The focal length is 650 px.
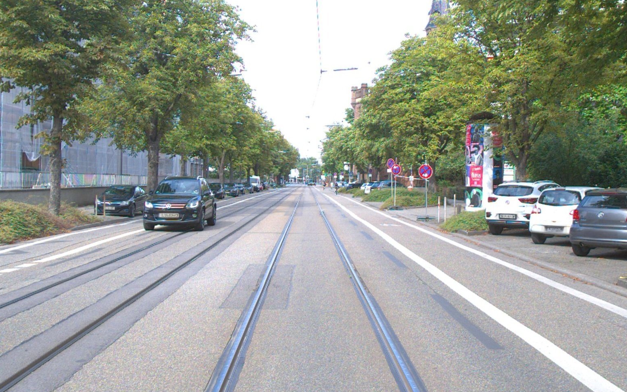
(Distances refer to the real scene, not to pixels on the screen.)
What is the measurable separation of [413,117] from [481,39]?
1655 centimetres

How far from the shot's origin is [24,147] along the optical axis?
1814 inches

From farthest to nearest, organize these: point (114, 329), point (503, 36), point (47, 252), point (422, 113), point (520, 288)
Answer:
point (422, 113) > point (503, 36) > point (47, 252) > point (520, 288) > point (114, 329)

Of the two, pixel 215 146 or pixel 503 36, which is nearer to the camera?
pixel 503 36

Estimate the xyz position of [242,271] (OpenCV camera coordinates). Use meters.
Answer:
(-1.21, 1.23, 11.15)

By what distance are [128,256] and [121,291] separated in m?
4.40

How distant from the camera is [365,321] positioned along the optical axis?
23.9 feet

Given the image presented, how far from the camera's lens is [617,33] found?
1597 cm

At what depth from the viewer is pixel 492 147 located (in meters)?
27.5

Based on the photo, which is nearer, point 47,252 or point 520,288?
point 520,288

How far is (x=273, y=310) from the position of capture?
7.92 m

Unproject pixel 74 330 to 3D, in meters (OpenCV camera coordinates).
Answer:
(-2.45, 1.32, 6.72)

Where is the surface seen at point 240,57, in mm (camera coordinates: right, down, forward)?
(-3819, -6888, 33970)

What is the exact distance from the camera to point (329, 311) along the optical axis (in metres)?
7.82

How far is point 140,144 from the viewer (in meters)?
40.3

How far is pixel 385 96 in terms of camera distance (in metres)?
42.5

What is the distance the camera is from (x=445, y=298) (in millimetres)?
8898

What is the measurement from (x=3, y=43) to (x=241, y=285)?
14.2 meters

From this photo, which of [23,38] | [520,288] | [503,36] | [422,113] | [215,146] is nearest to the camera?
[520,288]

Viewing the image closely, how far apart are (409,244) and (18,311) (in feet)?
35.9

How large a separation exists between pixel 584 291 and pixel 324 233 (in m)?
10.5

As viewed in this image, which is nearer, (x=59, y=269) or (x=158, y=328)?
(x=158, y=328)

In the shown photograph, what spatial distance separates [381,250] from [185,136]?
3234 cm
